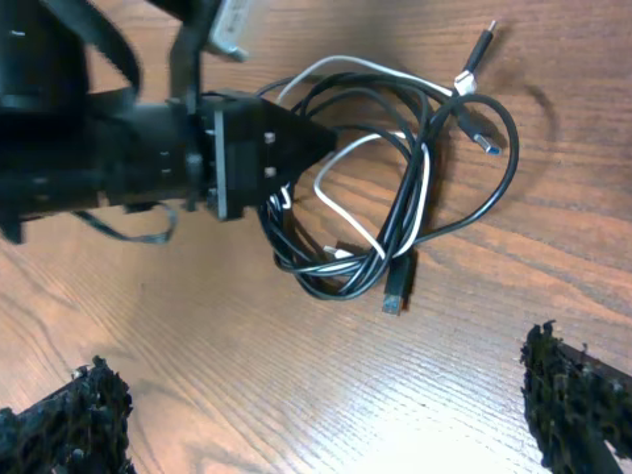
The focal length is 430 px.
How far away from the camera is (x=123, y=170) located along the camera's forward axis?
0.214 m

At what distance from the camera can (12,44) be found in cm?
16.3

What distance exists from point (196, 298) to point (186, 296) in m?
0.016

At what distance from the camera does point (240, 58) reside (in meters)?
0.237

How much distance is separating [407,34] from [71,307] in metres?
0.503

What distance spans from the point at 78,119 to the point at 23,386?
0.549 m

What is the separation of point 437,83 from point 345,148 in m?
0.079

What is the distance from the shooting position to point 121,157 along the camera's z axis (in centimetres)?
21.3

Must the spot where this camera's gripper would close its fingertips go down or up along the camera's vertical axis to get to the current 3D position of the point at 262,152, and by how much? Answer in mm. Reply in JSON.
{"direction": "up", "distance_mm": 81}

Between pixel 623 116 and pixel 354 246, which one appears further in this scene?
pixel 354 246

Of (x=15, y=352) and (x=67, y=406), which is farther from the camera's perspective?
(x=15, y=352)

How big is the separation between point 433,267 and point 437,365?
0.196ft

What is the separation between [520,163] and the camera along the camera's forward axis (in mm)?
255

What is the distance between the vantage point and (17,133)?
0.189 meters

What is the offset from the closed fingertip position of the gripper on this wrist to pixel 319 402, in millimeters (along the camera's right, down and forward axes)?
(4, 84, 211)

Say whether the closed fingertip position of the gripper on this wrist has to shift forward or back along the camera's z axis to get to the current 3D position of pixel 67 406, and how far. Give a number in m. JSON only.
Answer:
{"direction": "back", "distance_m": 0.018}

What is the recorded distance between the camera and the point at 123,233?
19.51 inches

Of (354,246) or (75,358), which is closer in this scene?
(354,246)

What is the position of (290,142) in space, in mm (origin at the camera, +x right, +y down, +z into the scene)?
(-15, -54, 246)

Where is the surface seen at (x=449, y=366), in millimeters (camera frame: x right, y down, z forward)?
(80, 78, 258)

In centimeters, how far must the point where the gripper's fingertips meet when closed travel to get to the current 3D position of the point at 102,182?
16.8

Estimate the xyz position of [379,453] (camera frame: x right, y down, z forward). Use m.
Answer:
(0.041, 0.138, 0.273)

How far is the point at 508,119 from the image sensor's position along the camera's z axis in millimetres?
248

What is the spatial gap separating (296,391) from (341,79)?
0.242 metres

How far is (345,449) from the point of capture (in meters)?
0.288

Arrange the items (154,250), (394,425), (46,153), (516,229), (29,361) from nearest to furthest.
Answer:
(46,153), (516,229), (394,425), (154,250), (29,361)

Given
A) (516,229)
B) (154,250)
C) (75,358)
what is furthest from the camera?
(75,358)
